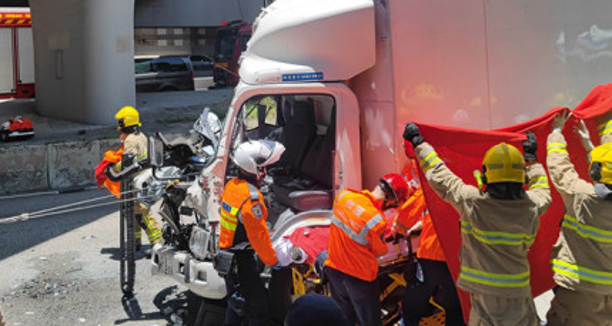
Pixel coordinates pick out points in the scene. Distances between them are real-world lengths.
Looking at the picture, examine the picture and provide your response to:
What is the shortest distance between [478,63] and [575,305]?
8.27ft

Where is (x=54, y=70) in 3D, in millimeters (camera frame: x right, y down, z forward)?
(-6368, -2350, 19339)

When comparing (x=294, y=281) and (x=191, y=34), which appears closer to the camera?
(x=294, y=281)

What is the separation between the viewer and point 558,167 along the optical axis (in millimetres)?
5354

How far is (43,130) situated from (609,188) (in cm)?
1562

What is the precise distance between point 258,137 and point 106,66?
431 inches

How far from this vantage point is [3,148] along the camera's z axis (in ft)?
47.9

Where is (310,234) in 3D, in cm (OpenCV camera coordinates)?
(4, 62, 667)

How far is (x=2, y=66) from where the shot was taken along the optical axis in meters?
24.9

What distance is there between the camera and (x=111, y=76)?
18.9 meters

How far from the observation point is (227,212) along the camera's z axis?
5.97 meters

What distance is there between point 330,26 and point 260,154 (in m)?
1.38

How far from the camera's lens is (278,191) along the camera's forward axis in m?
7.67

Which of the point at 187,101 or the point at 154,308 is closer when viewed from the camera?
the point at 154,308

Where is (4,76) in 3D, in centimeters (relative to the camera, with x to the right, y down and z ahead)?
(-991, -286, 2507)

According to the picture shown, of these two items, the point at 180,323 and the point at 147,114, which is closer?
the point at 180,323

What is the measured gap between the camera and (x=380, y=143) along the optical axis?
21.7 ft

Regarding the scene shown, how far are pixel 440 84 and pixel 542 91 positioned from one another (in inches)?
43.9

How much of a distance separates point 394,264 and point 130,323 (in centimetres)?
286

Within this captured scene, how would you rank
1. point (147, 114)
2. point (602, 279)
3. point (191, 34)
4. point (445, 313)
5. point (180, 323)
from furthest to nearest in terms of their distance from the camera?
point (191, 34) → point (147, 114) → point (180, 323) → point (445, 313) → point (602, 279)

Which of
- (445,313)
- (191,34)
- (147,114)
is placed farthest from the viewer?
(191,34)

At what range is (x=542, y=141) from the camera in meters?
6.14

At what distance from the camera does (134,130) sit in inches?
352
